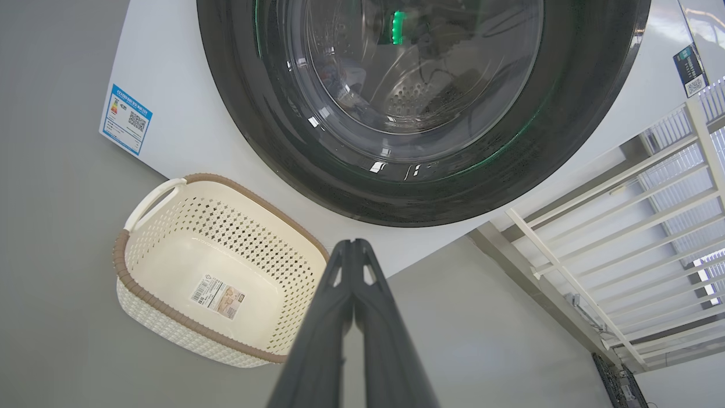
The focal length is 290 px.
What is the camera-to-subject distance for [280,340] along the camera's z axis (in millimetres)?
439

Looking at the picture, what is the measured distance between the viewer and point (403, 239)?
49.6 cm

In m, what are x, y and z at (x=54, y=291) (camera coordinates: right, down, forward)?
(-0.371, 0.106, 0.322)

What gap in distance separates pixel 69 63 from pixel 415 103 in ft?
2.06

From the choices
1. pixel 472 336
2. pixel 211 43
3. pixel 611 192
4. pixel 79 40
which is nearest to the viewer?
pixel 211 43

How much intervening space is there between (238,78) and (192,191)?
7.27 inches

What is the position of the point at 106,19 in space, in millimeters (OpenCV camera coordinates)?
(-559, -404, 572)

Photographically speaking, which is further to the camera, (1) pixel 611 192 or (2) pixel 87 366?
(1) pixel 611 192

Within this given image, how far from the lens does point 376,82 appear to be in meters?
0.37

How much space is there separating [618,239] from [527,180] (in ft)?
5.07

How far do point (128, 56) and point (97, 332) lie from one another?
35.1 centimetres

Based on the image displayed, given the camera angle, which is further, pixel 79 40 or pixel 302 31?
pixel 79 40

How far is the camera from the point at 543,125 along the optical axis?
1.031 ft

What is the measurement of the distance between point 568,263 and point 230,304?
5.837ft

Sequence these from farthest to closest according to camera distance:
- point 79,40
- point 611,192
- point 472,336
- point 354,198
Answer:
point 611,192 > point 472,336 > point 79,40 > point 354,198

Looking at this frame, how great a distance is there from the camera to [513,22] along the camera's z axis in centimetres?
28.7

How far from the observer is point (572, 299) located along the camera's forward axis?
1715 mm

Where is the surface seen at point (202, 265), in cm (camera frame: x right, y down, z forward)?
(-26.2, 10.1, 46.3)

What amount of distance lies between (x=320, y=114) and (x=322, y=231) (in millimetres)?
217

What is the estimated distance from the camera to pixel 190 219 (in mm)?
452

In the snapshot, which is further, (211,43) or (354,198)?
(354,198)

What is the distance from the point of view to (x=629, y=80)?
0.984ft

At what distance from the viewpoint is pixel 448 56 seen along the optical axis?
331mm
